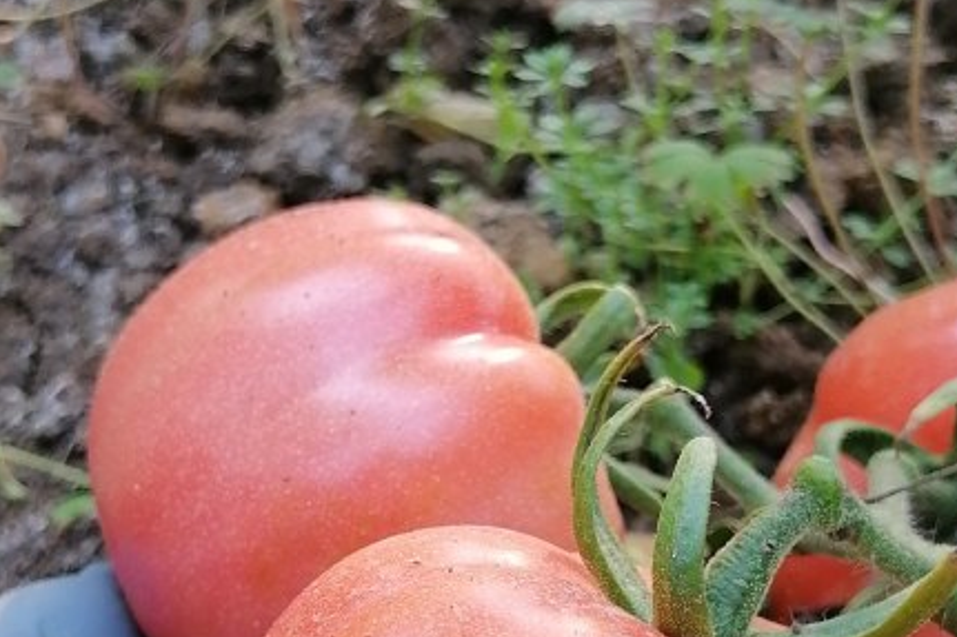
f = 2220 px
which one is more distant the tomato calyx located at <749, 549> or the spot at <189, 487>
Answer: the spot at <189, 487>
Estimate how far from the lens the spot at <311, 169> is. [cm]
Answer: 39.2 cm
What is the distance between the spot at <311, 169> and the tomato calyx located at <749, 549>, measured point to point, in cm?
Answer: 18.6 cm
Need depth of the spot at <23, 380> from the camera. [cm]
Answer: 40.0 cm
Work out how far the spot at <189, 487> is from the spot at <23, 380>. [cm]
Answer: 13.7 cm
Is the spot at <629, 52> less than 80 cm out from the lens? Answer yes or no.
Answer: yes
